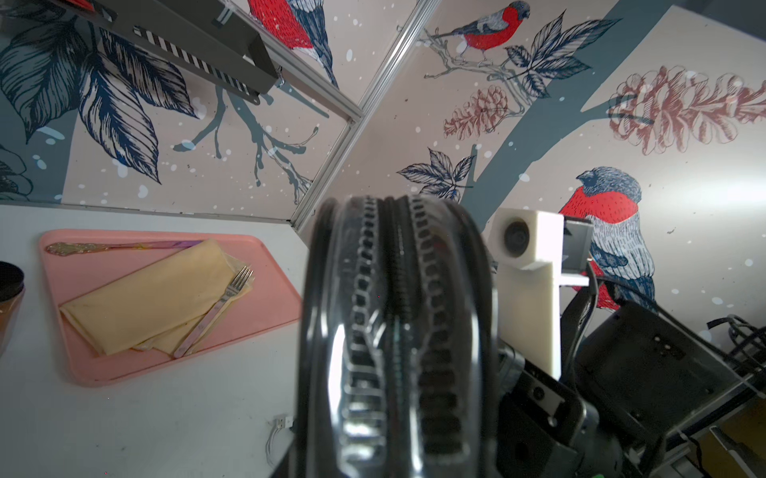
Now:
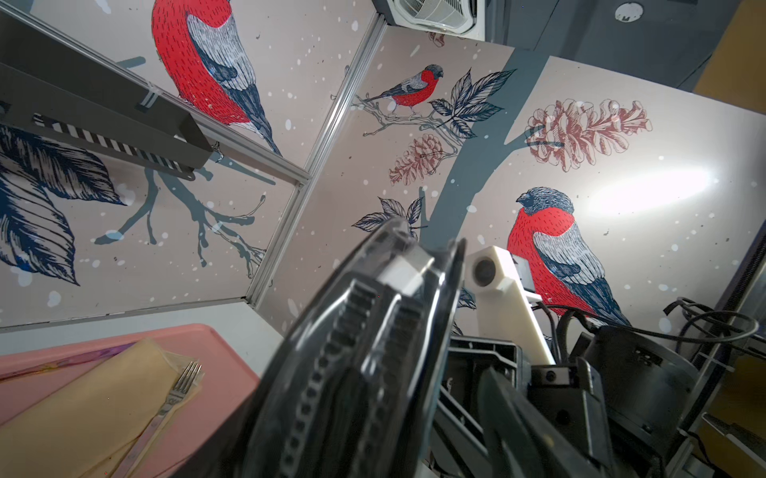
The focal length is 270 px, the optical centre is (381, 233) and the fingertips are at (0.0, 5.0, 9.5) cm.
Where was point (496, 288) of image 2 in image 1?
[525, 267]
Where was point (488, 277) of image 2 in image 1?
[519, 246]
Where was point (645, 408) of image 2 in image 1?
[643, 396]
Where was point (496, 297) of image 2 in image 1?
[522, 275]
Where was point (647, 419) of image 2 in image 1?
[641, 407]
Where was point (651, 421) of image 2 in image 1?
[645, 410]
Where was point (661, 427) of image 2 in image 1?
[654, 418]
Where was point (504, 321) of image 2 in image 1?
[521, 305]
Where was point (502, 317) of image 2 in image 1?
[521, 300]
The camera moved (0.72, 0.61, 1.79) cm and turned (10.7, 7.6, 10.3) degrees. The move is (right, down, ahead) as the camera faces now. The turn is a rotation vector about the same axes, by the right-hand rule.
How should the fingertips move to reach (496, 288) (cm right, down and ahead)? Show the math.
In image 1: (525, 267)
Lens distortion: small
Without the rotation = (525, 267) rotated by (-10.7, -7.6, -10.3) degrees = (494, 293)
Disparity in y = 293 - 288 = 5 px, too small to triangulate
Depth ≈ 19.5 cm
Right of the camera ≈ 8.3 cm
Down from the camera ≈ 3.7 cm
Offset = (right, down, depth) - fingertips = (8.3, 3.7, 19.5) - (0.0, 5.0, 9.5) = (8.3, -1.3, 10.0) cm
Between the fingers? no
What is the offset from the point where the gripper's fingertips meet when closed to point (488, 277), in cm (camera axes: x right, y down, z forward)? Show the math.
In image 1: (519, 246)
Lens distortion: small
Without the rotation = (519, 246) rotated by (-10.7, -7.6, -10.3) degrees = (483, 274)
Disparity in x = 483 - 488 = -5 px, too small to triangulate
Depth ≈ 20.3 cm
Right of the camera ≈ 8.1 cm
Down from the camera ≈ 3.1 cm
Offset = (right, down, depth) - fingertips = (8.1, 3.1, 20.3) - (0.0, 5.0, 9.5) = (8.1, -1.9, 10.8) cm
Between the fingers? no
